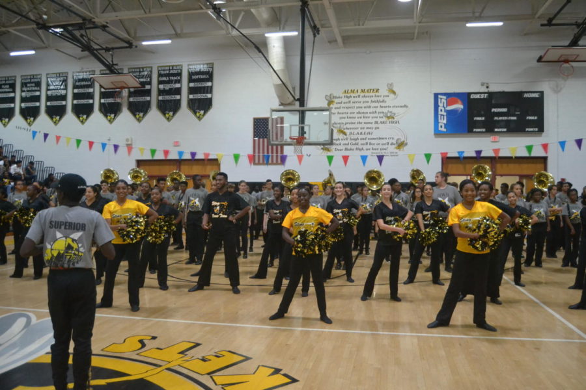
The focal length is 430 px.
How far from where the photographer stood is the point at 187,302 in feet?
20.4

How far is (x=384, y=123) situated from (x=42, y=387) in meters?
13.8

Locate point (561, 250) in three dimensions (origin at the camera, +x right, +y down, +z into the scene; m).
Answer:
(7.63, 1.58, 12.14)

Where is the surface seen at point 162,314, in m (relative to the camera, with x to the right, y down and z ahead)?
(-1.71, 1.56, 5.59)

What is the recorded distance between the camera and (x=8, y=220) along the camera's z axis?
27.2 feet

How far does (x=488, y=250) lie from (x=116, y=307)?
4.85 m

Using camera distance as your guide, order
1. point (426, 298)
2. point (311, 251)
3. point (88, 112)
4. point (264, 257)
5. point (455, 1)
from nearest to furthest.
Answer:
point (311, 251) → point (426, 298) → point (264, 257) → point (455, 1) → point (88, 112)

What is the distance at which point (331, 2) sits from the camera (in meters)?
12.3

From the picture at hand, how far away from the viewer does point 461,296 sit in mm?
6324

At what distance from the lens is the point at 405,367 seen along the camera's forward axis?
12.8 feet

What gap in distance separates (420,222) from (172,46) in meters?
13.8

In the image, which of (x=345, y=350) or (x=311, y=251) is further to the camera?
(x=311, y=251)

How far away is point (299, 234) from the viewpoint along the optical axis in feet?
17.0

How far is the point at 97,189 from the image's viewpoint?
6.97m

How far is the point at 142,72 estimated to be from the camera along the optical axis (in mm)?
17359

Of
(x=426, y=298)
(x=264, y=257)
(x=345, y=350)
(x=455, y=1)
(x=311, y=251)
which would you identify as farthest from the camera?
(x=455, y=1)

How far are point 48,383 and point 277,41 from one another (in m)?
13.7

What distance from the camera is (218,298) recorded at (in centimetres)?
648

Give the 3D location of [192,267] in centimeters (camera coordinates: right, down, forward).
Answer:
(-214, 155, 910)

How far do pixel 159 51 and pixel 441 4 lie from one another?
10.9 m

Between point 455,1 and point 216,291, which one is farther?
point 455,1

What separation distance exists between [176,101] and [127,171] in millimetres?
3542
